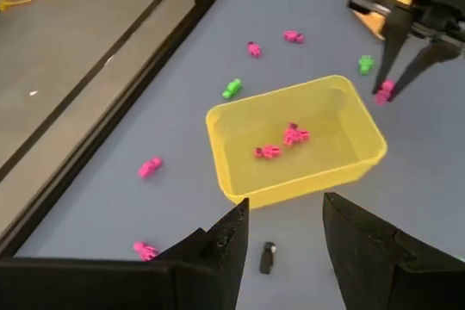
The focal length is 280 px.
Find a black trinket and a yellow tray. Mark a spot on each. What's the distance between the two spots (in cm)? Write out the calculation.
Black trinket: at (269, 255), depth ≈ 31.0 cm
Yellow tray: at (294, 142), depth ≈ 38.5 cm
Gap across the image ≈ 13.5 cm
Depth gap = 38.5 − 31.0 = 7.5 cm
Distance = √(gap across the image² + depth gap²) = √(13.5² + 7.5²) = 15.4 cm
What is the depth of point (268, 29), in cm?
50.9
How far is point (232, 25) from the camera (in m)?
0.53
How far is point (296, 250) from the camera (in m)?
0.32
